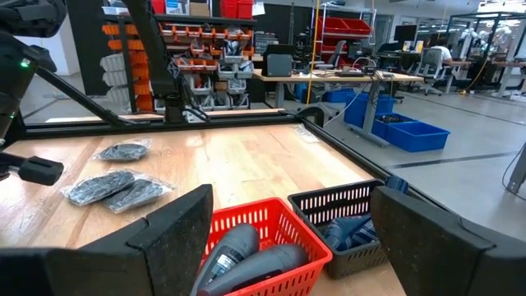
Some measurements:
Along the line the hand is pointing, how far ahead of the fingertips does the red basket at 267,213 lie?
About 18.0 cm.
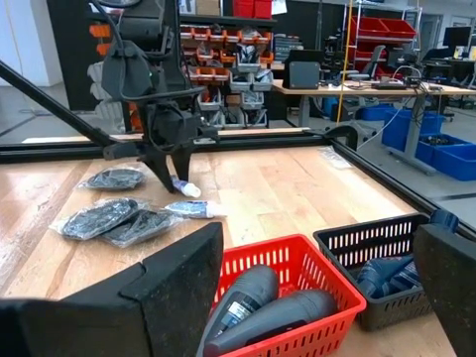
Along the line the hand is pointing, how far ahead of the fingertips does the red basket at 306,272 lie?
About 16.9 cm.
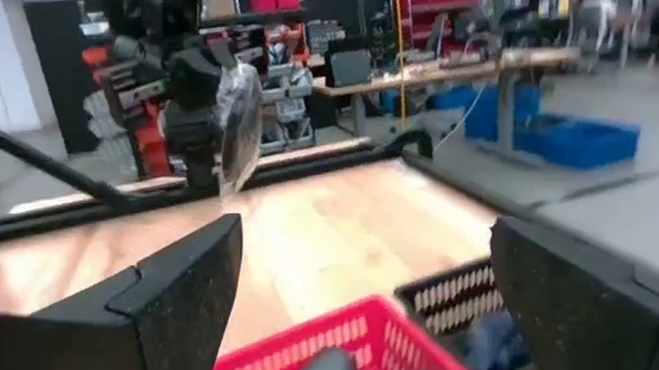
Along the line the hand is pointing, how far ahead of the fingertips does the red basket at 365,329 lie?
About 15.4 cm.
